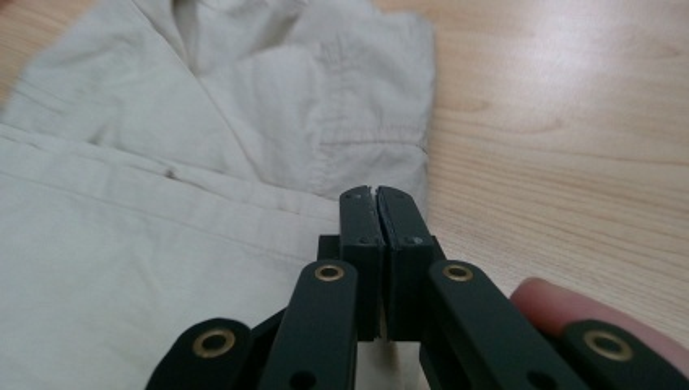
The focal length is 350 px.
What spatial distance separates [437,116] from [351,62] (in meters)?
0.051

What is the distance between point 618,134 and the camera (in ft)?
0.516

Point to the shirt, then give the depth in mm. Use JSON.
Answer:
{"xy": [163, 202], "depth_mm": 152}

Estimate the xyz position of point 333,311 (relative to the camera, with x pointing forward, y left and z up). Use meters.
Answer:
(0.061, 0.002, -0.020)

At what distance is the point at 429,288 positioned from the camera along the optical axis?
71 millimetres

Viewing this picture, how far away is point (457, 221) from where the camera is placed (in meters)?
0.144

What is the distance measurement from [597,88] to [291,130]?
5.87 inches

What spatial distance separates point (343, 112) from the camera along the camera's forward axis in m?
0.167

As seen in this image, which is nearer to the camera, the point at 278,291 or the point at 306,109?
the point at 278,291

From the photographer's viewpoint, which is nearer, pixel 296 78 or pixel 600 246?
pixel 600 246

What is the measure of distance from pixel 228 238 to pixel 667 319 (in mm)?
157

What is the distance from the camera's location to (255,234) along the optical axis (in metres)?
0.133

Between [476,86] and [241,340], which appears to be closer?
[241,340]

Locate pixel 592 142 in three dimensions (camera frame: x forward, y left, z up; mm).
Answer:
(156, -111, 23)

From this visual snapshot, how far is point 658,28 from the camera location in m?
0.185

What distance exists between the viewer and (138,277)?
12.7 cm

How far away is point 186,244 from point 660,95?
222 millimetres

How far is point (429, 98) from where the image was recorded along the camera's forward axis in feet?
0.541
